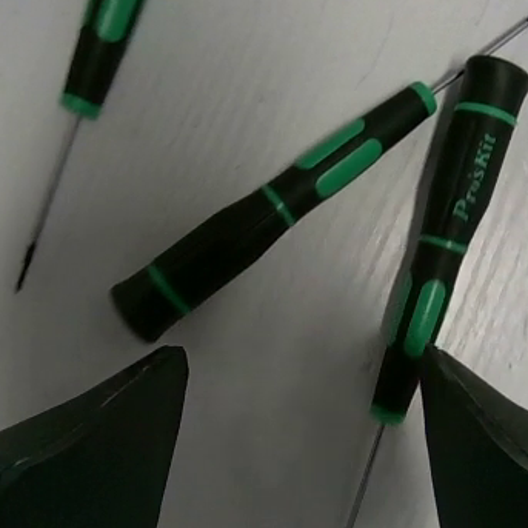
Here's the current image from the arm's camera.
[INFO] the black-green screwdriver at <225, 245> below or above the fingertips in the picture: Above.
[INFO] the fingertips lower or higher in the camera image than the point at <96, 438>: Higher.
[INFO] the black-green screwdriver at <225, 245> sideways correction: Left: 0.019 meters.
